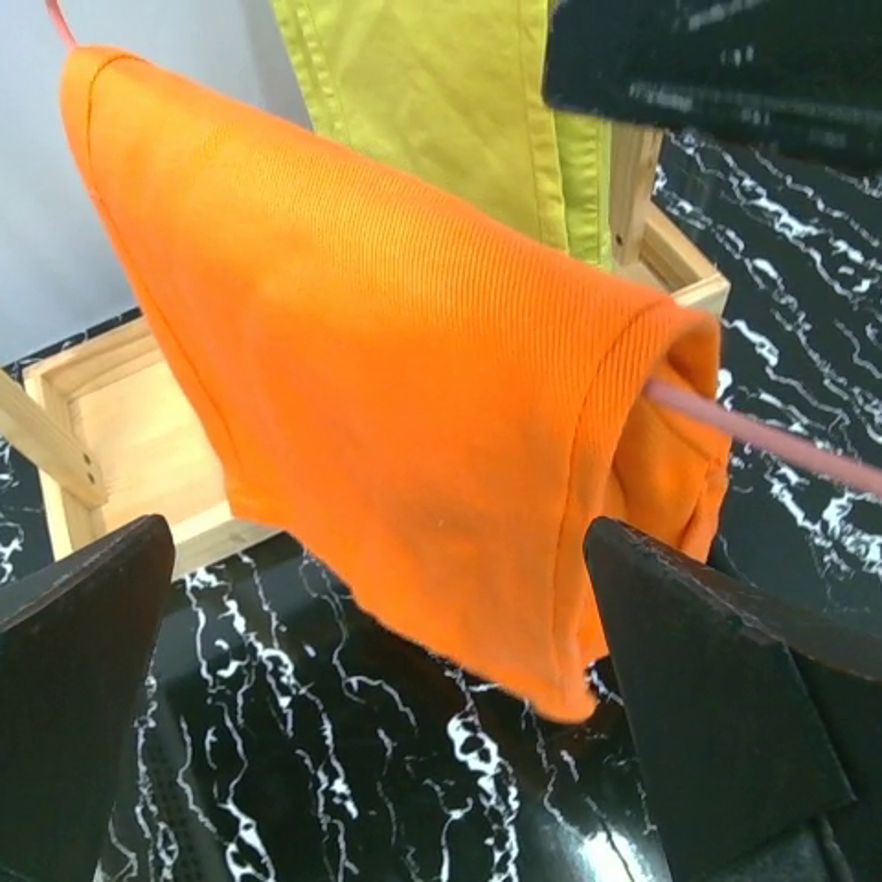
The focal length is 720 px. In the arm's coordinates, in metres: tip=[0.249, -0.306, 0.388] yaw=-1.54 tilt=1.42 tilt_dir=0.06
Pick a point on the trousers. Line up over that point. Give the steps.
Trousers: at (392, 386)
Where the gripper would land: (472, 775)
Error right in the picture ≈ -0.001 m
Error up in the picture ≈ 0.052 m
Picture right, in the arm's axes = (cos(yaw), sin(yaw)) = (cos(-1.54), sin(-1.54)) = (0.031, -1.000)
Picture up, in the arm's axes = (-sin(yaw), cos(yaw)) = (1.000, 0.031)
Move = error right × picture right + error up × picture up = -0.001 × (0.031, -1.000) + 0.052 × (1.000, 0.031) = (0.052, 0.003) m
Goal = tip + move = (0.249, -0.306) + (0.052, 0.003) = (0.301, -0.303) m
Distance to move = √(0.052² + 0.003²) = 0.052 m
Already lined up (within 0.02 m)? 0.052 ≥ 0.02, so no
